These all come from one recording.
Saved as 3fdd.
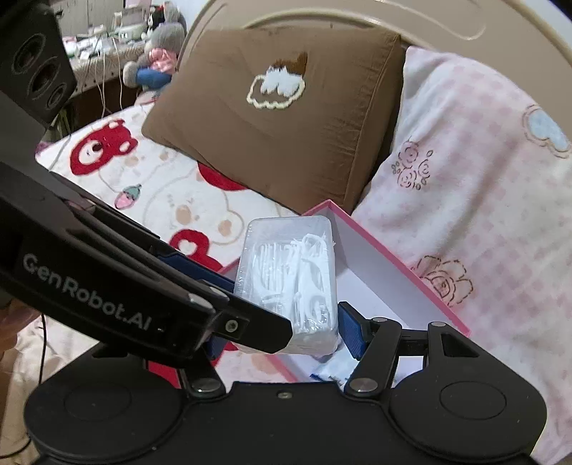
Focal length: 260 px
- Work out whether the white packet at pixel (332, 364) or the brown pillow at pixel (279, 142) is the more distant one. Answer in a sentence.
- My answer is the brown pillow.
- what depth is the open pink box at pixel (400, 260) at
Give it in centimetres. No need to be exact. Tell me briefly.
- About 33 centimeters.
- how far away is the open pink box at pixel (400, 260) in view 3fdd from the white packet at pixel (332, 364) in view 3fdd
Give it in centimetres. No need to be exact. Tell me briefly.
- approx 17 centimeters
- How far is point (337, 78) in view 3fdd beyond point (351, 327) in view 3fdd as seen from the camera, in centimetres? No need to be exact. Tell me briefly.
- 24 centimeters.
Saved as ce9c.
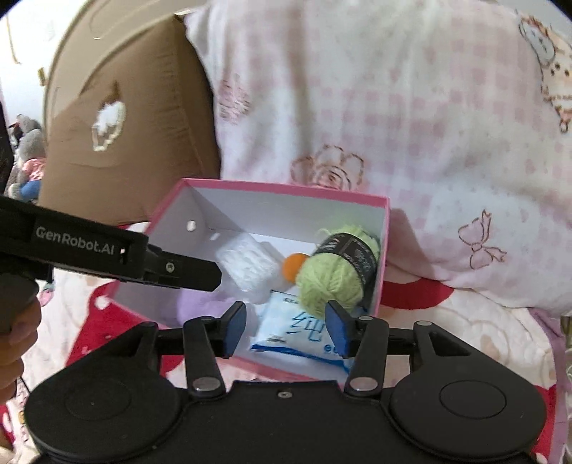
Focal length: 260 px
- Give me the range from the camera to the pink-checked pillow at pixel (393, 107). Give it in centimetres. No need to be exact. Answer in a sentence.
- It's roughly 24 centimeters from the lens.
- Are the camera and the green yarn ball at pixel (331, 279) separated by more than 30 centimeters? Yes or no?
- No.
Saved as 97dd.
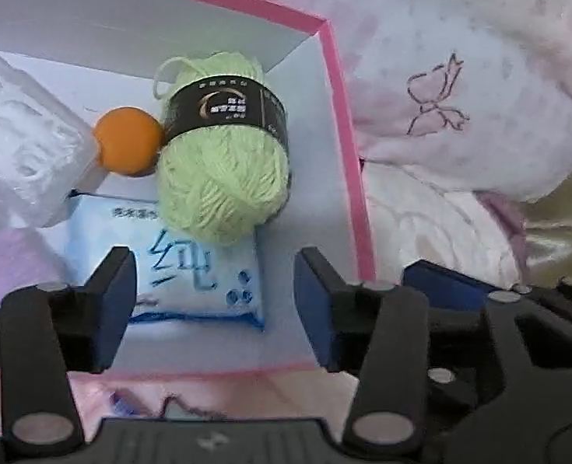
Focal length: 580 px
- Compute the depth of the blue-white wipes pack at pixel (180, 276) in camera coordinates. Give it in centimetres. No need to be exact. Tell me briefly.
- Maybe 34 centimeters.
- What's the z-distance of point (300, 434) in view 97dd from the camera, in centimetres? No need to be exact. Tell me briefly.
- About 7 centimeters.
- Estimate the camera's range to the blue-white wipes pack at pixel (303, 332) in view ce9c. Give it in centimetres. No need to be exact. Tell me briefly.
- 28 centimeters or so.
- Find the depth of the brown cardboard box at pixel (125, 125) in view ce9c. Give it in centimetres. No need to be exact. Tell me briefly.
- 36 centimeters.
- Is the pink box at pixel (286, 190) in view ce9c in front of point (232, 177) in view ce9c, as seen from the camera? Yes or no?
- Yes.
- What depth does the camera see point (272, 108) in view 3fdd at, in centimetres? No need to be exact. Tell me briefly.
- About 43 centimeters.
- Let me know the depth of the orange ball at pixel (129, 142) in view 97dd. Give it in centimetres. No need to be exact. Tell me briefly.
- Estimated at 33 centimeters.
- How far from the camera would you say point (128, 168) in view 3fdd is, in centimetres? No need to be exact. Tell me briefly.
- 57 centimeters, roughly.
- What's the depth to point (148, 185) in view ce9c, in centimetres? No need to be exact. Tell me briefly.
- 41 centimeters or so.
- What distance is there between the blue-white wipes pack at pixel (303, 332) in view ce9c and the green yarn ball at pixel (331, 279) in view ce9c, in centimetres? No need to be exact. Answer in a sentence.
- They're about 7 centimeters apart.
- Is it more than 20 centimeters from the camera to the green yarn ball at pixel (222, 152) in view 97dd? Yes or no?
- Yes.
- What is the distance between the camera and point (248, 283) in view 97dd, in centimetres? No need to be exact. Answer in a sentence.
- The camera is 36 centimeters from point (248, 283) in view 97dd.
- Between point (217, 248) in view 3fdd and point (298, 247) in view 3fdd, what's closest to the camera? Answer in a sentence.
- Point (298, 247) in view 3fdd is nearer the lens.
